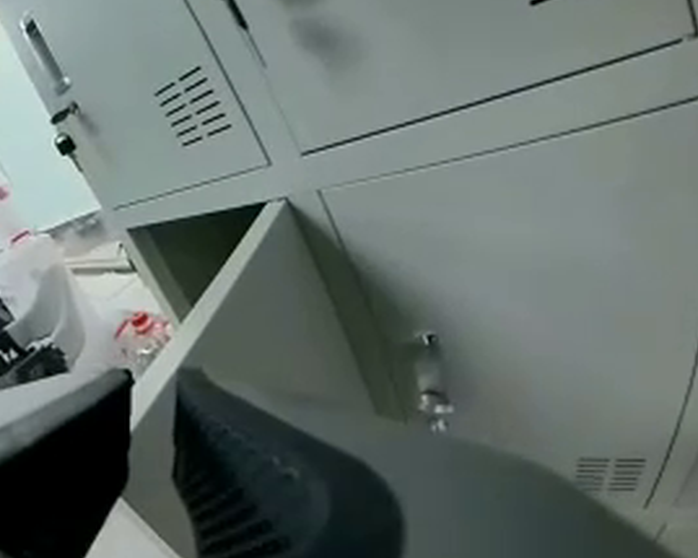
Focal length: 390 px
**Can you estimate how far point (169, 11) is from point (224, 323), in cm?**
24.5 cm.

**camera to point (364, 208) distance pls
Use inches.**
12.3 in.

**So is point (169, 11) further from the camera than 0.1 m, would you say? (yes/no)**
Yes.

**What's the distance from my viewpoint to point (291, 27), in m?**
0.232 m.

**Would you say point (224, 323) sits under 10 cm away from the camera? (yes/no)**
No.

